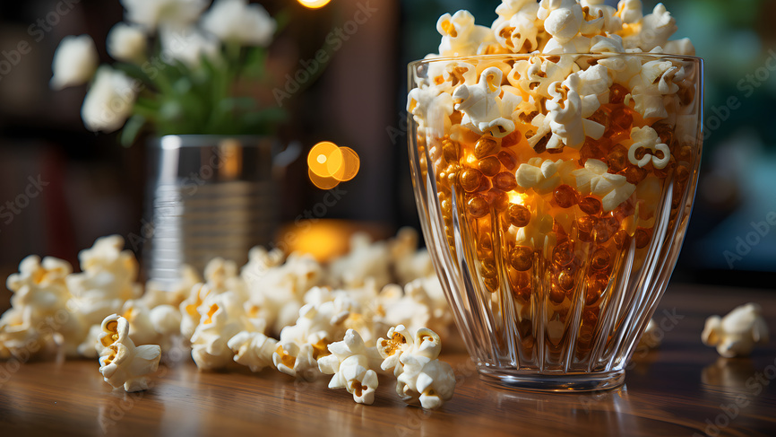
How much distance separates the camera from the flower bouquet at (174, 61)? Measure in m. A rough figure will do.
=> approximately 0.74 meters
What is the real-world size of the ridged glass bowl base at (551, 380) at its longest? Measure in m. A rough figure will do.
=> approximately 0.06 meters
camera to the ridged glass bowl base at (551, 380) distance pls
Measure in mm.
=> approximately 460 millimeters
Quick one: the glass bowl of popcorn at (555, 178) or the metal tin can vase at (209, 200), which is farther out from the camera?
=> the metal tin can vase
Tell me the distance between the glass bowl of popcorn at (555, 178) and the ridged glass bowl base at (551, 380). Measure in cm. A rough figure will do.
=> approximately 9 centimeters
